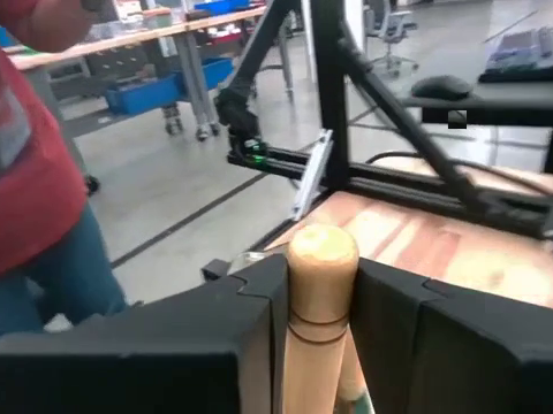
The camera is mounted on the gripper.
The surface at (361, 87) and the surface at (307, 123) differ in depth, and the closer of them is the surface at (361, 87).
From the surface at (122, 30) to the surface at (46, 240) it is 2.74 m.
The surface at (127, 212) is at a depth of 2.44 m.
